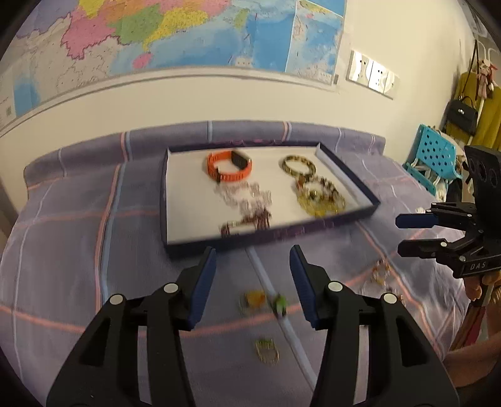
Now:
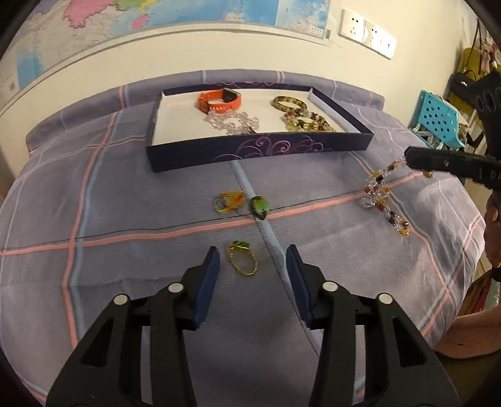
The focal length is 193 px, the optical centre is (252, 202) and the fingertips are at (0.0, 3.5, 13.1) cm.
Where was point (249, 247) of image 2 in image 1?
[272, 343]
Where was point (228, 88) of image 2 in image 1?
[236, 149]
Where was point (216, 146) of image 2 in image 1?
[234, 241]
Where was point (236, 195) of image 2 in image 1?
[258, 296]
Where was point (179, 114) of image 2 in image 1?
[187, 181]
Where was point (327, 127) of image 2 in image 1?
[336, 197]
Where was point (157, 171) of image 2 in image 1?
[173, 259]
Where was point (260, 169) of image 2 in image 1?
[277, 261]
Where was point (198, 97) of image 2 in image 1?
[206, 158]
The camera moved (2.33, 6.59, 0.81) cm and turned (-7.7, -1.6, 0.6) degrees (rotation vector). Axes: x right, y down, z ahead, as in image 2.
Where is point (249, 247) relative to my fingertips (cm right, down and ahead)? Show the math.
In image 1: (272, 343)
Lens distortion: too large to triangulate
Estimated depth ≈ 13.6 cm
Right of the camera = (x - centre x) * depth / focal length = (249 - 252) * 13.6 / 193 = -0.2 cm
Down from the camera = (y - centre y) * depth / focal length = (247 - 202) * 13.6 / 193 = 3.2 cm
From the fingertips = (right, down, depth) - fingertips = (-0.2, 3.2, 13.6) - (0.0, 3.5, 13.1) = (-0.2, -0.3, 0.5) cm
Between the fingers? maybe
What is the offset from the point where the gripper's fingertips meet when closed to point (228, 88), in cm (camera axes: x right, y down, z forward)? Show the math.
In image 1: (236, 149)
Lens distortion: too large to triangulate
Estimated depth ≈ 27.7 cm
Right of the camera ≈ -4.0 cm
Down from the camera ≈ -18.7 cm
From the fingertips = (right, down, depth) - fingertips = (-4.0, -18.7, 27.7) - (0.0, 3.5, 13.1) = (-4.0, -22.2, 14.6) cm
Between the fingers? no
